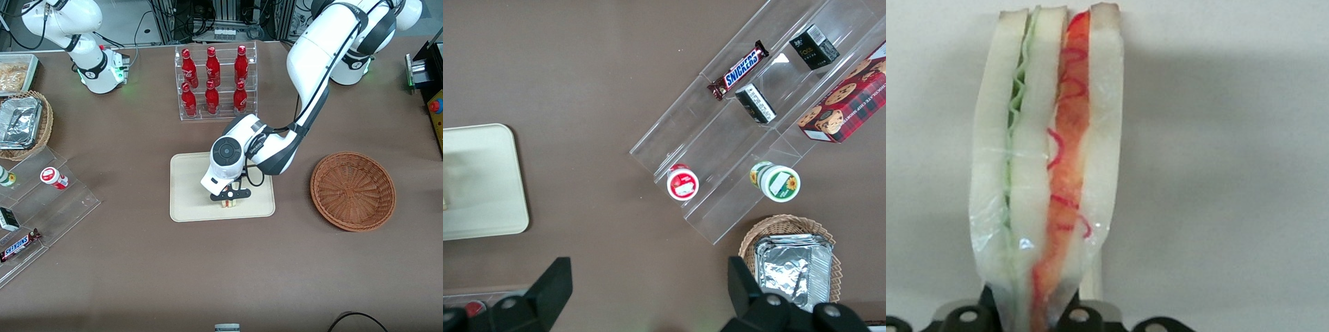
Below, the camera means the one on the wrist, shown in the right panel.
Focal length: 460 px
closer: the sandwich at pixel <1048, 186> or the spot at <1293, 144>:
the sandwich at pixel <1048, 186>
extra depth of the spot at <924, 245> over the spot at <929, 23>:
39 millimeters
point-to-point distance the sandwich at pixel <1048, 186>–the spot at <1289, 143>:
132 millimeters
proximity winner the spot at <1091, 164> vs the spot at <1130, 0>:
the spot at <1091, 164>
